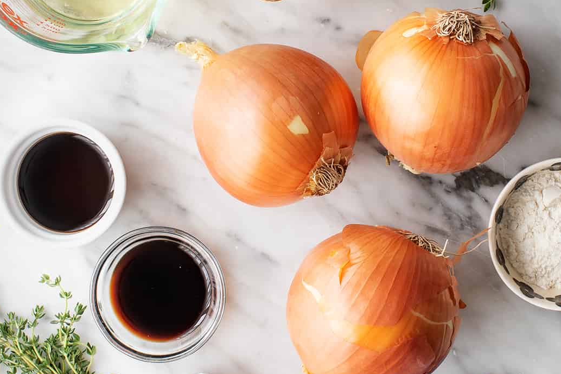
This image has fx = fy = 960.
**Taking depth into account, what's the distance between the small glass bowl located at (129, 336) and the white ceramic bowl located at (13, 186)? Tell me briefly.**
Roughly 10.8 cm.

**Could you tell me whether the small glass bowl located at (129, 336) would fit into a gap 10 cm wide? Write 1 for yes and 0 for no.**
1

**I'm about to grab the white ceramic bowl located at (13, 186). How wide is it? Tell me briefly.**
7.0 cm

